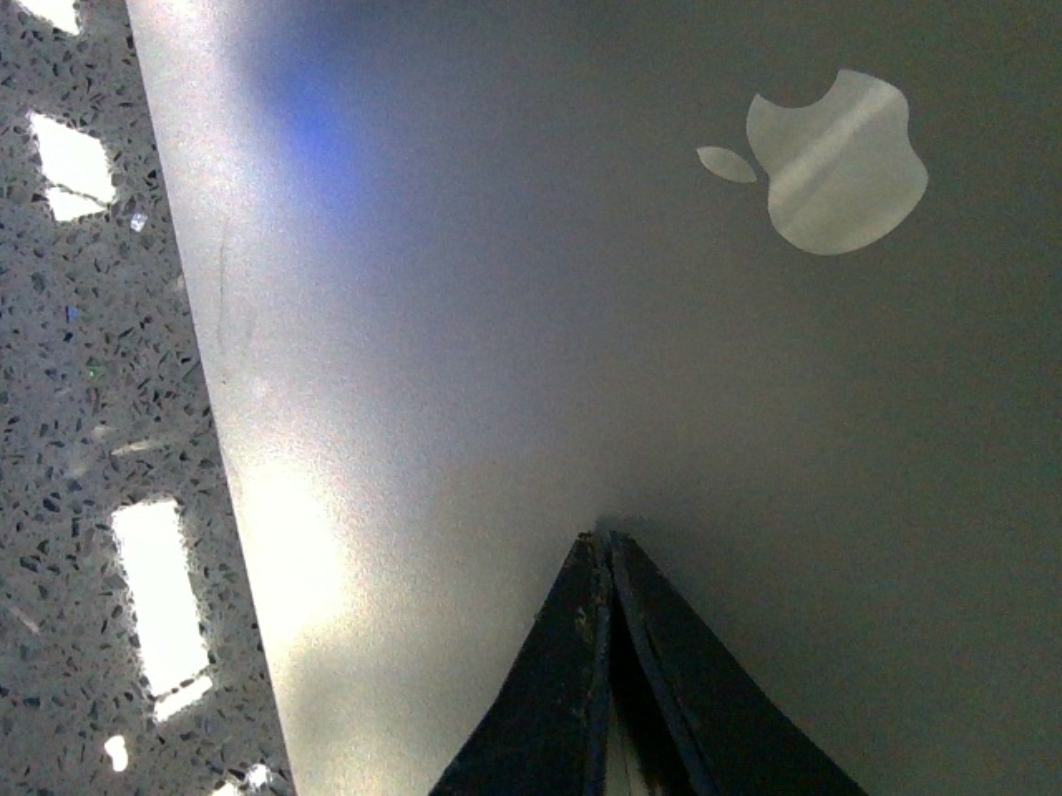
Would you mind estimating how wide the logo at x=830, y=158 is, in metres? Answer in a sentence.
The width across the logo at x=830, y=158 works out to 0.025 metres.
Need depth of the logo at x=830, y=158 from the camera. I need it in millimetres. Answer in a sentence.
The distance between the lens and the logo at x=830, y=158 is 109 millimetres.
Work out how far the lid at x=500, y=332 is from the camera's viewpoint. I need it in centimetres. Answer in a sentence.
The camera sees the lid at x=500, y=332 at a depth of 10.6 centimetres.
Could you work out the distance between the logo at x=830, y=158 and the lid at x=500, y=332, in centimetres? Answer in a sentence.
The estimated distance from the lid at x=500, y=332 to the logo at x=830, y=158 is 6.2 centimetres.
